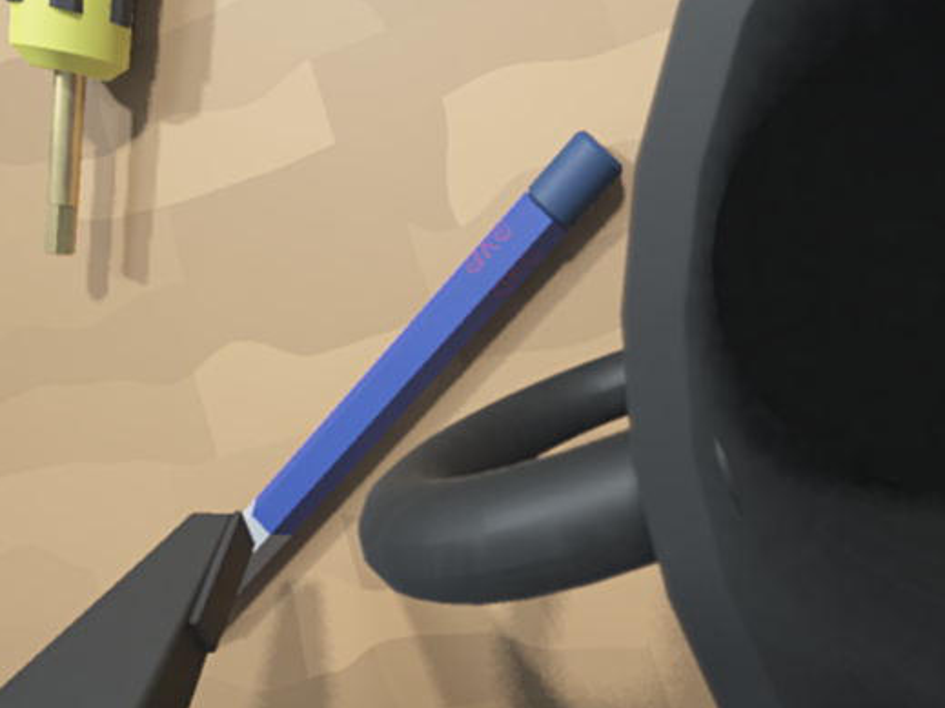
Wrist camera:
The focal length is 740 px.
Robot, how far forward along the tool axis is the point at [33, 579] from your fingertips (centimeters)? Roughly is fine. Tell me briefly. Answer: Approximately 2cm.
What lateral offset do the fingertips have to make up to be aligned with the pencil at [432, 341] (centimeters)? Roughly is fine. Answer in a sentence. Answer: It's 2cm left.
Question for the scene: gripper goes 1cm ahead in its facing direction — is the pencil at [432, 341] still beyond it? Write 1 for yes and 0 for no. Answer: 1
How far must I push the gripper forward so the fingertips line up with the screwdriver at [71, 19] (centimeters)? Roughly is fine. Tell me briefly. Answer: 6cm in the pointing direction.
